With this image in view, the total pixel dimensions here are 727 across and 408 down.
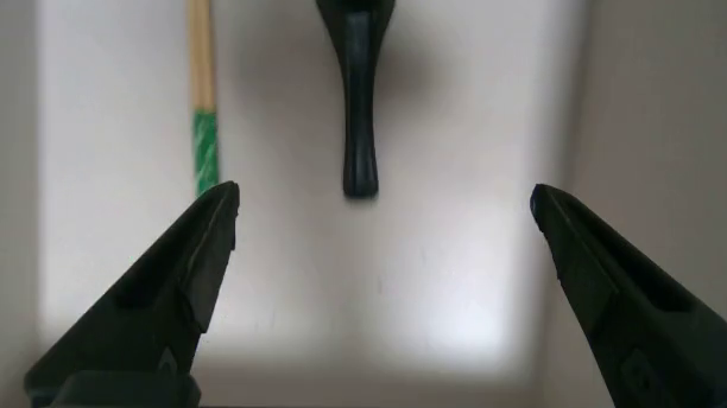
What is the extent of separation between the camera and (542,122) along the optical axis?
9.91 inches

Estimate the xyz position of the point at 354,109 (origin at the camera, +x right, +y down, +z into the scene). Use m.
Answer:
(-0.006, -0.058, 0.237)

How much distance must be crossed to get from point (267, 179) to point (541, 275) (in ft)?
0.648

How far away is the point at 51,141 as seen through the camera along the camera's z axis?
23.2 cm

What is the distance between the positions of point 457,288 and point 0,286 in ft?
0.907

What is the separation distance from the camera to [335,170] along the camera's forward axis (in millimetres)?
256

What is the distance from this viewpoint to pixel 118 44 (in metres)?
0.229

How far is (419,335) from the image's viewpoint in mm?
273

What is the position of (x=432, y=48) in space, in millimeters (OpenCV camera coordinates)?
(43, -97, 239)

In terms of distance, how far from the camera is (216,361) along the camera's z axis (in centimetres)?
26.6

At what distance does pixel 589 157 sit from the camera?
23.0 cm

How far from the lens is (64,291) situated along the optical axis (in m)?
0.247

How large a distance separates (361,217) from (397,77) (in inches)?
3.69

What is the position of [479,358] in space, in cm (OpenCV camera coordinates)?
(8.3, 11.1, 27.8)

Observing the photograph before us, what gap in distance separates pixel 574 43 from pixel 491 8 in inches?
2.23

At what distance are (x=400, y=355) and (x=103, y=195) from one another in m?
0.224

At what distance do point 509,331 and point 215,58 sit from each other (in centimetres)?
26.7

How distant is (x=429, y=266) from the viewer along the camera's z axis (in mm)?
270
